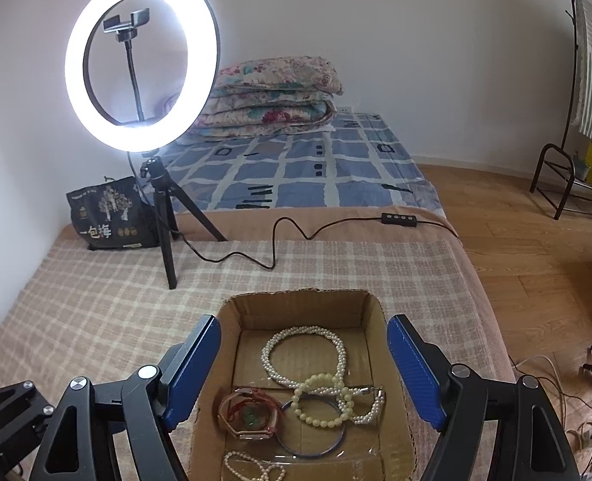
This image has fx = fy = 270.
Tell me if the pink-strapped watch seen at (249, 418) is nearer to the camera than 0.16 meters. no
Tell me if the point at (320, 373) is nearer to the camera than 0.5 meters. yes
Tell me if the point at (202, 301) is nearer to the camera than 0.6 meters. yes
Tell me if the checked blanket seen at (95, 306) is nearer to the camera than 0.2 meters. no
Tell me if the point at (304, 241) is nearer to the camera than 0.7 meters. yes
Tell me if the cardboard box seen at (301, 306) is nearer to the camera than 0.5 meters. yes
